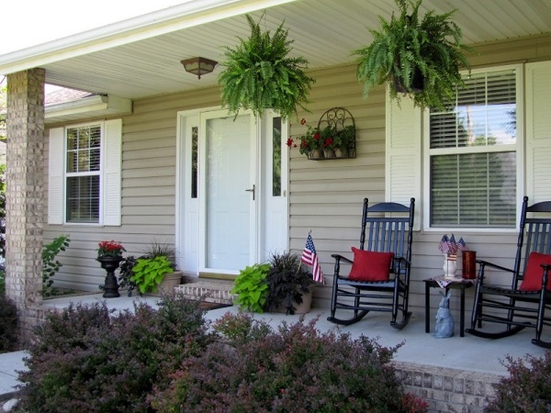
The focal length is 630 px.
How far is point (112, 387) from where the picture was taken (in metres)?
3.71

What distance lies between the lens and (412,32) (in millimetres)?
3750

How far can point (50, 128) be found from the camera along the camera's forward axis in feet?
28.1

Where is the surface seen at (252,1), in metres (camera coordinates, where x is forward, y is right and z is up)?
(4.14, -0.15, 1.35)

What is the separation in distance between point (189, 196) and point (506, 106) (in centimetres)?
356

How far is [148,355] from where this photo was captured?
12.8ft

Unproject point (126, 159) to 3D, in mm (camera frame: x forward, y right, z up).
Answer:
(7633, -1805, 572)

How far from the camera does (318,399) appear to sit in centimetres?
295

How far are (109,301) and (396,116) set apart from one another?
11.3 ft

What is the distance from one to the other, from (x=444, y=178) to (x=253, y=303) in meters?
1.93

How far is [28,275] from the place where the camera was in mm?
6043

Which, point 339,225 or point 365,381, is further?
point 339,225

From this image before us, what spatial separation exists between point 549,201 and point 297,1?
2321 mm

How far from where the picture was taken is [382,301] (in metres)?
5.43

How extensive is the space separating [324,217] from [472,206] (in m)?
1.38

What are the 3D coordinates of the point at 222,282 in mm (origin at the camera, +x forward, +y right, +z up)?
(6648, -556, -798)

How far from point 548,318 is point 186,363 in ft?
7.79

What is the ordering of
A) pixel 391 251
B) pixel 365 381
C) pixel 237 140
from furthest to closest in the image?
pixel 237 140 > pixel 391 251 > pixel 365 381

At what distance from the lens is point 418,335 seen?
4.55 metres

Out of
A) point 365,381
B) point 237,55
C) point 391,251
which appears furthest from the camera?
point 391,251

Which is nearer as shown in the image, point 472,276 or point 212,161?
point 472,276

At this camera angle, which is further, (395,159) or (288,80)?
(395,159)

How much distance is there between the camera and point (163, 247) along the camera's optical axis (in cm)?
716
